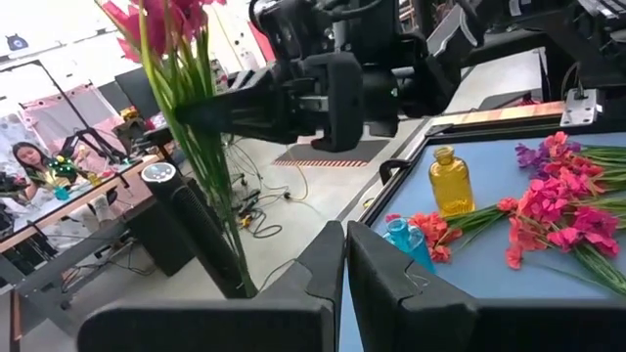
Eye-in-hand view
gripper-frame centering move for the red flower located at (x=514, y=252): 26.6 cm to the right, 19.1 cm down
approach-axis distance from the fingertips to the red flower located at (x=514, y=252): 28.2 cm
